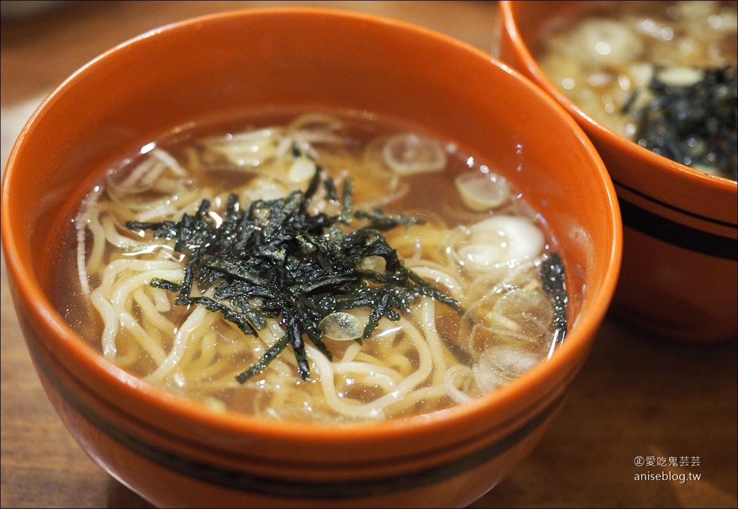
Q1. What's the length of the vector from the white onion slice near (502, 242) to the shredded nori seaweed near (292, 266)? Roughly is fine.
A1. 52 millimetres.

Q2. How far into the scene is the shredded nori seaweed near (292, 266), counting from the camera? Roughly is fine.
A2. 224 millimetres.

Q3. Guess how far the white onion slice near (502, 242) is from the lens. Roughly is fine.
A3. 249 millimetres.

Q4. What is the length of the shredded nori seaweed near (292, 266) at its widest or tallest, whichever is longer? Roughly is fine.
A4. 71 millimetres.

